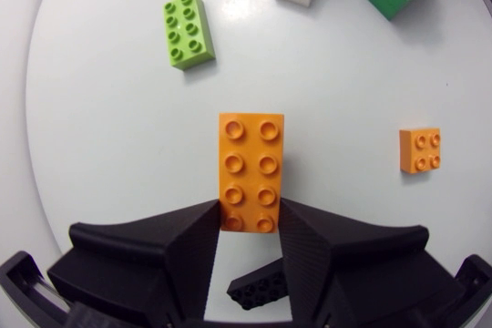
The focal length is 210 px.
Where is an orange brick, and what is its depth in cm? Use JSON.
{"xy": [250, 131], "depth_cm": 9.7}
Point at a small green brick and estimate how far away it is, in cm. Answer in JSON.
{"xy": [190, 50], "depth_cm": 13.5}
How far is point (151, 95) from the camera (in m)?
0.170
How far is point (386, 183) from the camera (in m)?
0.136
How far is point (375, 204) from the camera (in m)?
0.140
